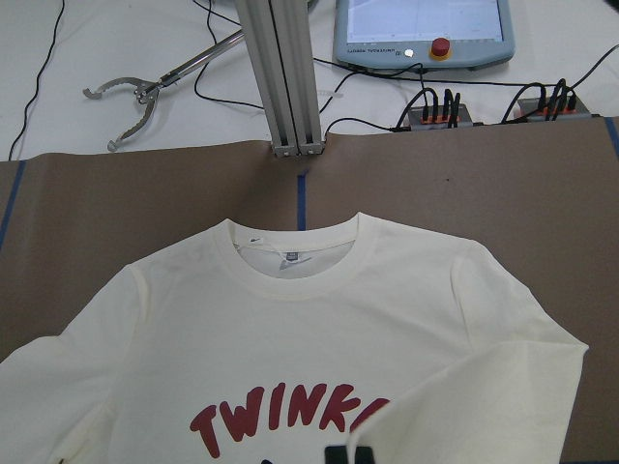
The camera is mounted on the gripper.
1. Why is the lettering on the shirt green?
The lettering on the shirt is actually dark red, not green.
2. Estimate the camera's range to pixel x=366, y=147. Measure in inches.
23.3 in
3. Need depth of the control pendant at pixel x=421, y=29 from the camera. Measure in inches.
30.4 in
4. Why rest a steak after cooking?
Resting lets the juices settle back into the meat, so less is lost when it is cut.
5. Find the real distance, not the image one, between the control pendant at pixel x=421, y=29 and the aluminium post at pixel x=281, y=77. Measure in inches.
16.3 in
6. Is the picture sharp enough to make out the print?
Yes, the print is reasonably sharp, though part of it is hidden by folded fabric.
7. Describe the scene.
A white T-shirt with dark red lettering lies on a brown surface marked with blue tape, with one part of the fabric folded over the print. Behind it are a metal post, a metal reacher-like tool with curved jaws, a control device with a screen and a red button, and black cables on a white surface.
8. Depth of pixel x=587, y=27 minus depth of the aluminium post at pixel x=281, y=77? Measure in inches.
11.6 in
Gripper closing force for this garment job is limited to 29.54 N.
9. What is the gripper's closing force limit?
The closing force limit is 29.54 N.
